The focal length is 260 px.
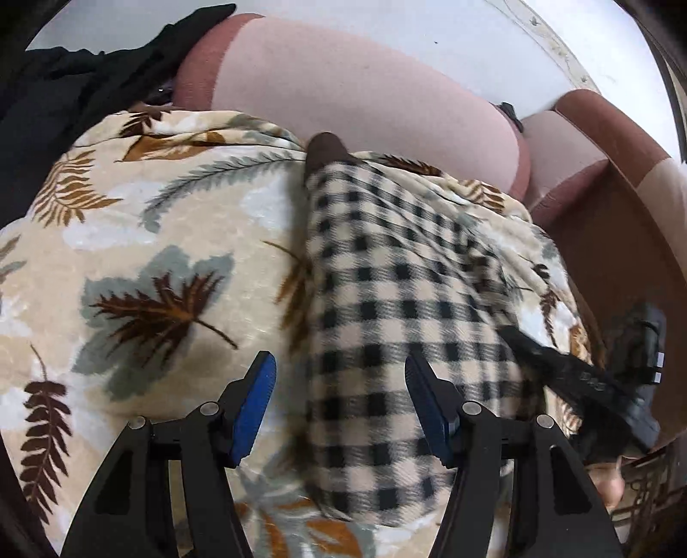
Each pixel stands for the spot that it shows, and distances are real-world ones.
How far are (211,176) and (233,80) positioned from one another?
19.1 cm

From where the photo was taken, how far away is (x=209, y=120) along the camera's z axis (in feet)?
0.989

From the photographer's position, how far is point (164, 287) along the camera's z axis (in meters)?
0.189

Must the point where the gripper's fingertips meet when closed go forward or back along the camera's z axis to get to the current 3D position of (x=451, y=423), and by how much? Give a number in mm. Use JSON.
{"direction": "back", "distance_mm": 60}

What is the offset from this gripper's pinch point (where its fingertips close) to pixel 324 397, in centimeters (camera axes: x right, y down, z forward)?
(-1.1, 3.6, 3.0)

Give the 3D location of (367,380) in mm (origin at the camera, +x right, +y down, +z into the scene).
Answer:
(15, 55, 150)

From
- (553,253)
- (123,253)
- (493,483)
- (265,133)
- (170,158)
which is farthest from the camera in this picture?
(553,253)

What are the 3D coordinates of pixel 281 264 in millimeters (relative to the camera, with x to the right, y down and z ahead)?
(-57, -22, 246)

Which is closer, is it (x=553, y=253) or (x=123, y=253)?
(x=123, y=253)

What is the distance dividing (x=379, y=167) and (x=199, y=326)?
0.359m

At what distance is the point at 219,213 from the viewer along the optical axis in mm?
253

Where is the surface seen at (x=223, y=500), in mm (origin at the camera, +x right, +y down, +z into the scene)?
(-27, 48, 41)

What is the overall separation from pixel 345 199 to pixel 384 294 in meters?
0.103

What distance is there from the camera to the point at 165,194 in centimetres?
23.8

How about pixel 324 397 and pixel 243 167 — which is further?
pixel 243 167

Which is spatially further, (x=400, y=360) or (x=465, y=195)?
(x=465, y=195)

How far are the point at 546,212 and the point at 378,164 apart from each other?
0.525m

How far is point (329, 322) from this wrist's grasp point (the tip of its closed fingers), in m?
0.051

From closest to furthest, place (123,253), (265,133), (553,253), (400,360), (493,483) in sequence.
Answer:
(493,483), (400,360), (123,253), (265,133), (553,253)

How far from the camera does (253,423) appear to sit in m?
0.080

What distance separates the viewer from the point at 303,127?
0.371 m

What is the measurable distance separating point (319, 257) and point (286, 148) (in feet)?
0.854

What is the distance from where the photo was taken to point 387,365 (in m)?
0.151

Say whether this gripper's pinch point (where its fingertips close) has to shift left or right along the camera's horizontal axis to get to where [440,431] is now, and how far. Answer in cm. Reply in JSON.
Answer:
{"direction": "right", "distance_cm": 3.2}

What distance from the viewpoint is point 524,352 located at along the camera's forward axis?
0.166 m

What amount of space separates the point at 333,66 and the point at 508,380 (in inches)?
18.67

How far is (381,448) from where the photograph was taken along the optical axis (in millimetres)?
133
